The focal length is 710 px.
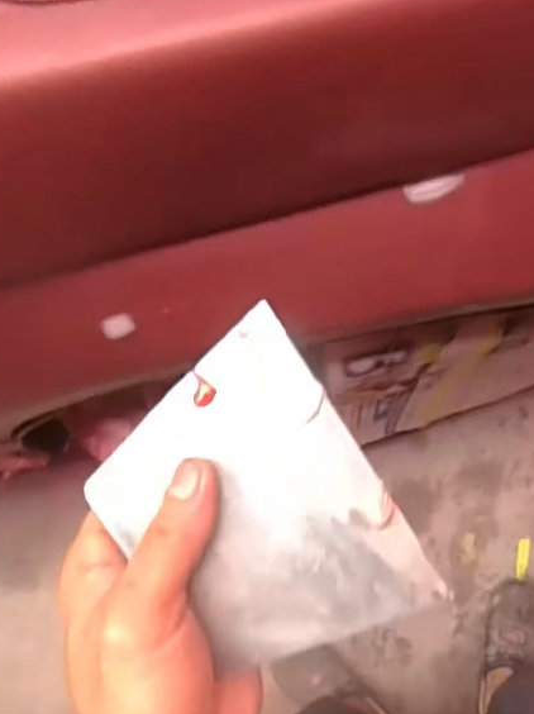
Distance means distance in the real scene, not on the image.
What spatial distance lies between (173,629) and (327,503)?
0.242 ft

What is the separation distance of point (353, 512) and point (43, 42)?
29.8 cm

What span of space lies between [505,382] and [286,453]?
2.610 feet

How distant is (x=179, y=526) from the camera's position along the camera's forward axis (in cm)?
25.5

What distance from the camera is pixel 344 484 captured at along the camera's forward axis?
0.888 feet

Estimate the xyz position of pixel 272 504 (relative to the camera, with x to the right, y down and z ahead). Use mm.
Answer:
(2, 58, 274)

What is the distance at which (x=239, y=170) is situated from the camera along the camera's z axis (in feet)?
1.736

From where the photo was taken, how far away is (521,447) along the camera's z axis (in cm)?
122.7

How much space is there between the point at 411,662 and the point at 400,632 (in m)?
0.054

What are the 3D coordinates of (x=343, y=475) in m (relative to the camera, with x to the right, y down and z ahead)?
(0.030, 0.046, 0.271)

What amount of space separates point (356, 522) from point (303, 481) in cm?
2.6

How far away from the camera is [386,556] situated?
0.266 metres

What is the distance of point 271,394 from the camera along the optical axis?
10.81 inches

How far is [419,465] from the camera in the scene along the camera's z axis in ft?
3.935

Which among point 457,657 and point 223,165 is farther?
point 457,657

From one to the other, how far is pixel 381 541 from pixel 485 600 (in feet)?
3.357

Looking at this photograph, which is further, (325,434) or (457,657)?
(457,657)

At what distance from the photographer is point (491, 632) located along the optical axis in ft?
3.765

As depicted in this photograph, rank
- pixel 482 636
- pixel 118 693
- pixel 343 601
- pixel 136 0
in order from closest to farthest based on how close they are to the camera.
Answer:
pixel 118 693 → pixel 343 601 → pixel 136 0 → pixel 482 636

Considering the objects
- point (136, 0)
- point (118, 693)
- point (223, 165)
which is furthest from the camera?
point (223, 165)

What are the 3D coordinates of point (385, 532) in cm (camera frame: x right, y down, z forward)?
(4.6, 6.8, 26.7)

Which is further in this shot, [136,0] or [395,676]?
[395,676]

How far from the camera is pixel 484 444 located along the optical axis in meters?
1.217
